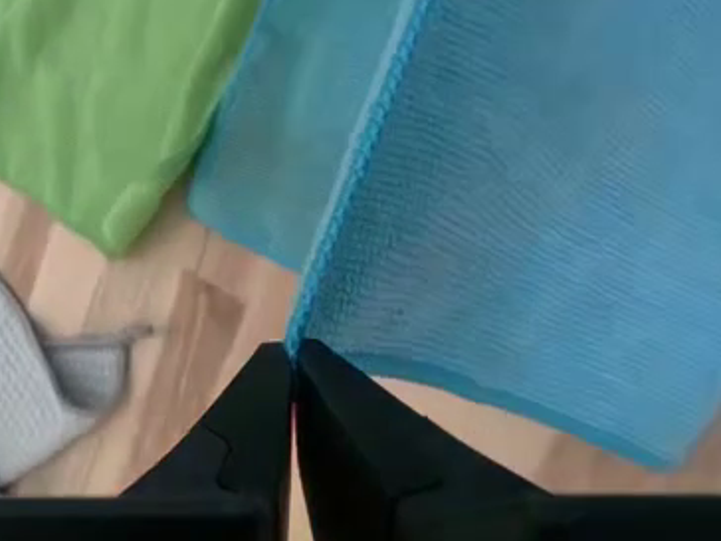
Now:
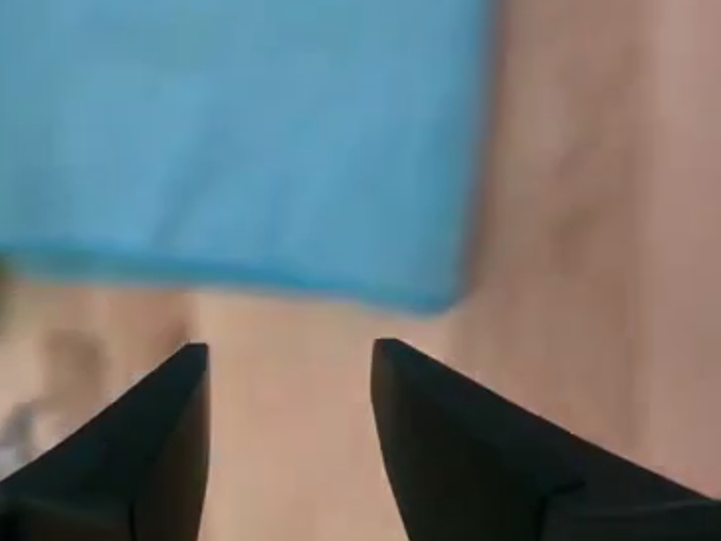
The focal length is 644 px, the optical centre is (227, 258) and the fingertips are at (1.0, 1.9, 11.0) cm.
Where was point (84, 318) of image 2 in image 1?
[237, 278]
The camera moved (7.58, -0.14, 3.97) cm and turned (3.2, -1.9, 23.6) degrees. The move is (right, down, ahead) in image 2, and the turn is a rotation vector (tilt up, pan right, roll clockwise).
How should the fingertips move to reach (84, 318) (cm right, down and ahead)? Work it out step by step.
Match in image 1: (237, 278)
Lens distortion: small
Without the rotation = (237, 278) rotated by (-3.2, 1.9, -23.6) degrees = (272, 303)
Disparity in x = 272 - 84 = 188 px
Pixels from centre = 272 - 227 = 45 px
Depth = (focal length * move right - pixels from centre * move ahead) / disparity = (644 * 7.58 - 45 * 3.97) / 188 = (4881.52 - 178.65) / 188 = 4702.87 / 188 = 25.0 cm
Right of the camera = (x - centre x) * depth / focal length = (84 - 227) * 25.0 / 644 = -5.6 cm
Down from the camera = (y - centre y) * depth / focal length = (318 - 258) * 25.0 / 644 = 2.3 cm
From the fingertips = (right, down, depth) - fingertips = (-5.6, 2.3, 25.0) - (1.0, 1.9, 11.0) = (-6.6, 0.4, 14.0) cm
Would the fingertips close on that exact spot? no
